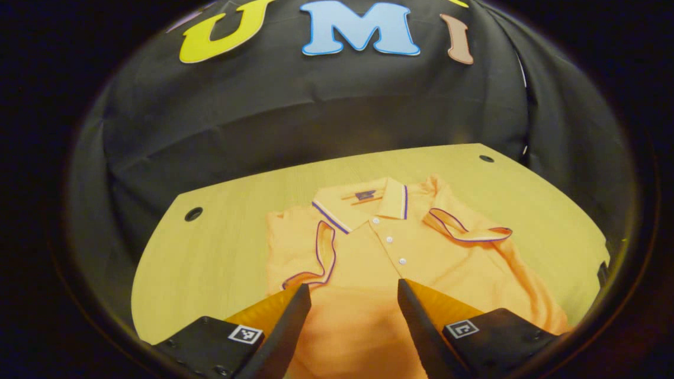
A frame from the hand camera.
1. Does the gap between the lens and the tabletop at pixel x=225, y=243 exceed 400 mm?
Nope.
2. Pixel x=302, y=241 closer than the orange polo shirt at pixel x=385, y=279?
Nope.
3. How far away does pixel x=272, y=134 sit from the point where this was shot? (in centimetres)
Pixel x=272, y=134 sits about 52.2 cm away.
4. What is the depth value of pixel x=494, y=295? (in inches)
Somewhere near 5.2 in.
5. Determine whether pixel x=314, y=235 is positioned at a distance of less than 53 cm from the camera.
Yep.
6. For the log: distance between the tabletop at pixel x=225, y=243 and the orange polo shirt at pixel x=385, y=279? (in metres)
Around 0.285 m.
